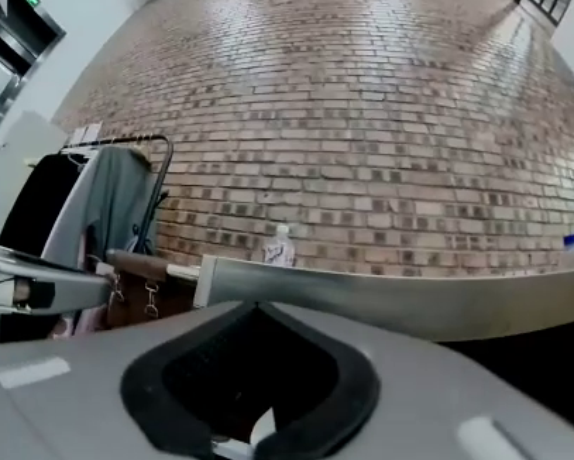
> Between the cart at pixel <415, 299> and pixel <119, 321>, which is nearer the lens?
The cart at pixel <415, 299>
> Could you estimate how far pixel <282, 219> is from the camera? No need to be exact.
Around 31 in
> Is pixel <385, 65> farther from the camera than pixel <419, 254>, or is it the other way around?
Pixel <385, 65>
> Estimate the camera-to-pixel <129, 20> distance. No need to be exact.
Around 69 in
